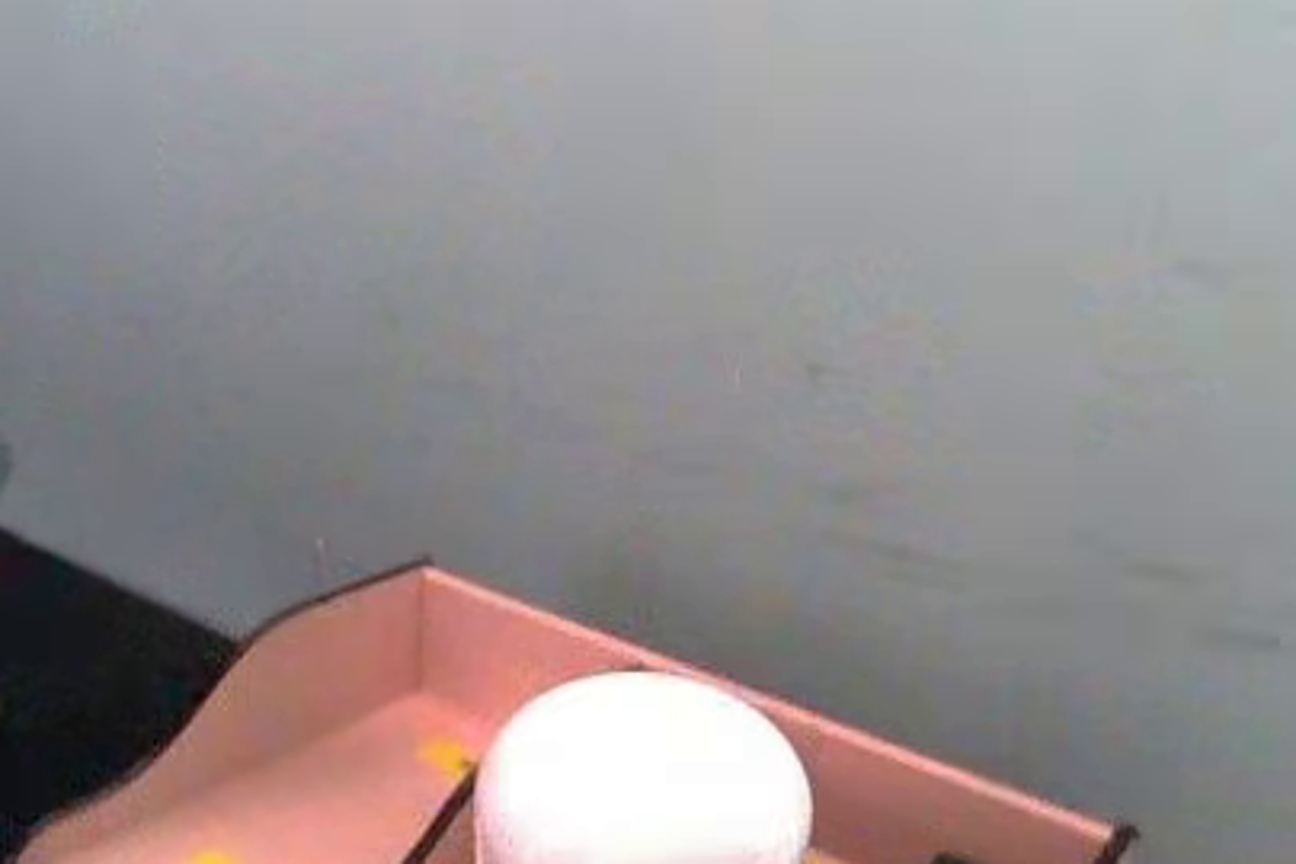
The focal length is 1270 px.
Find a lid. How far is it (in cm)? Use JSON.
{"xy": [644, 808], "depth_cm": 11.4}
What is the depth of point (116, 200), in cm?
69.3
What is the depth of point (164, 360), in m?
0.710
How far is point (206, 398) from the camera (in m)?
0.697
